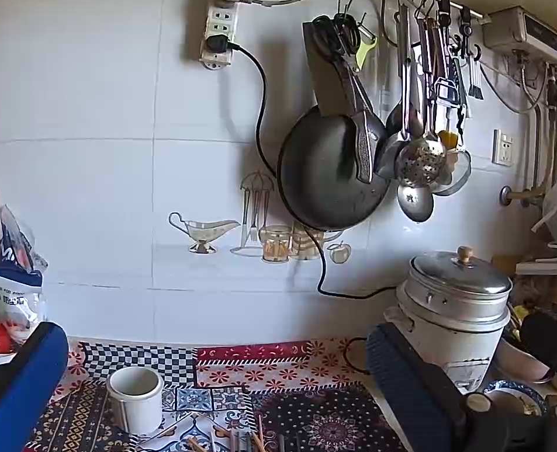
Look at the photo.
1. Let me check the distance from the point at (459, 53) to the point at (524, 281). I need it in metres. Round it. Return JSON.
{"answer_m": 0.62}
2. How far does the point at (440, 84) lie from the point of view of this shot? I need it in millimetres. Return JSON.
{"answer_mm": 607}
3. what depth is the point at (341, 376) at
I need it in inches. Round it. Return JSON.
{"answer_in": 29}
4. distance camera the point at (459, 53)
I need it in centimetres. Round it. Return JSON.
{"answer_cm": 62}
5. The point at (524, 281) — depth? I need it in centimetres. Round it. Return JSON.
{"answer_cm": 82}
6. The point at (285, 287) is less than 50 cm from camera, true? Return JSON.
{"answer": false}
